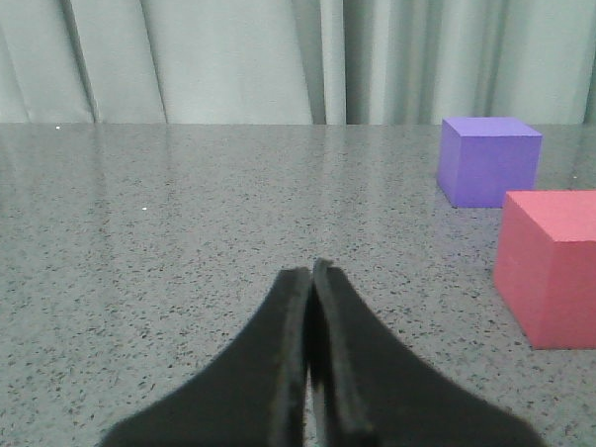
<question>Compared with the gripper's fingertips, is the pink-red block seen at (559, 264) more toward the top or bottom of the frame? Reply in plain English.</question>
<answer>The pink-red block seen at (559, 264) is nearer the top of the frame than the gripper's fingertips.</answer>
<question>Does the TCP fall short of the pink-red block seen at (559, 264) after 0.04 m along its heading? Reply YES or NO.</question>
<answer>YES.</answer>
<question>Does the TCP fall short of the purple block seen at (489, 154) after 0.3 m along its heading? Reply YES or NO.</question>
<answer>NO.</answer>
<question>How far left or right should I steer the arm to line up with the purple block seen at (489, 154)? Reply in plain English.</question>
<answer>From here, 0.142 m to the right.</answer>
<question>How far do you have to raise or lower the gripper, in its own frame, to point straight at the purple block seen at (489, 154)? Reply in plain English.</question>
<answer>The up/down offset of the purple block seen at (489, 154) from the tool axis, in the gripper frame, is 0.034 m down.</answer>
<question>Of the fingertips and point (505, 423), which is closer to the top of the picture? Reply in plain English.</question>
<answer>The fingertips are closer to the top edge than point (505, 423).</answer>
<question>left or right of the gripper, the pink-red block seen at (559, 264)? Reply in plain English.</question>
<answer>That's right.</answer>
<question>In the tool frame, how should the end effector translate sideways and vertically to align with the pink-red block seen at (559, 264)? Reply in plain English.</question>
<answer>Go 0.115 m to the right and 0.037 m down.</answer>
